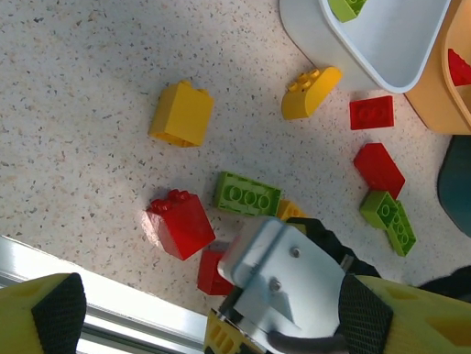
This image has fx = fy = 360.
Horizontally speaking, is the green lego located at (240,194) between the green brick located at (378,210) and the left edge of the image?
yes

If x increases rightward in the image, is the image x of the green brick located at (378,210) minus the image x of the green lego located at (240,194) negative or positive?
positive

